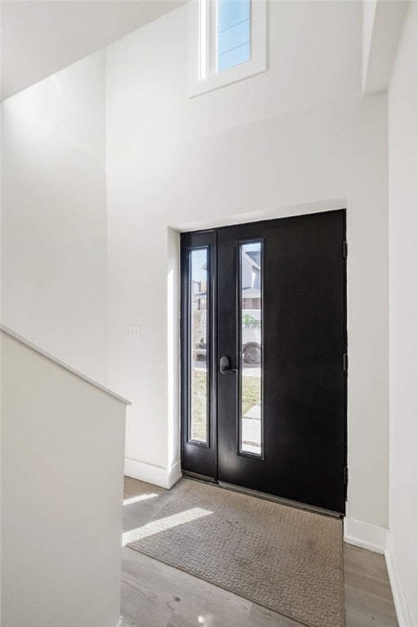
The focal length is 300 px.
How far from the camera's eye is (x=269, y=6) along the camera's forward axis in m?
2.04

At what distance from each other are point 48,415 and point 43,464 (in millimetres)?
145

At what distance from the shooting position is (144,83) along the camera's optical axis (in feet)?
8.09

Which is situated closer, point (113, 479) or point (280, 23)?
point (113, 479)

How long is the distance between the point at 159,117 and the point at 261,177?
1.08m

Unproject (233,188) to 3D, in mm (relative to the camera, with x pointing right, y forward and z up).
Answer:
(178, 2129, 891)

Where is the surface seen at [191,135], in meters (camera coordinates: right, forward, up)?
(-0.14, 2.30, 1.37)

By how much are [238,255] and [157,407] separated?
54.6 inches

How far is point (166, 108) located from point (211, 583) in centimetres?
316

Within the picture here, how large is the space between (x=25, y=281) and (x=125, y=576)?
1836mm

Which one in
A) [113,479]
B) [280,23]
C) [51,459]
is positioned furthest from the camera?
[280,23]

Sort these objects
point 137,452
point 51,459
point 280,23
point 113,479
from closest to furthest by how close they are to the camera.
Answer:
point 51,459 → point 113,479 → point 280,23 → point 137,452

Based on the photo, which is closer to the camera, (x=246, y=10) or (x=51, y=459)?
(x=51, y=459)

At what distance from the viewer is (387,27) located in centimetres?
135

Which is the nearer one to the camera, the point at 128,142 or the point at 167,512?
the point at 167,512

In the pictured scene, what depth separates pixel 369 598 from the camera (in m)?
1.44

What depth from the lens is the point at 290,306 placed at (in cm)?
211

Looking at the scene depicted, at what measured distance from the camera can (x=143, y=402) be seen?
2.50m

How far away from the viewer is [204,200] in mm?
2236

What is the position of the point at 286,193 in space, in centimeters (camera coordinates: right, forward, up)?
(51, 197, 80)

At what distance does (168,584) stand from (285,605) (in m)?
0.58

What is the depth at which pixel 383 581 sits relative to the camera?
5.04ft

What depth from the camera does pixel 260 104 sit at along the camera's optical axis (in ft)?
6.75
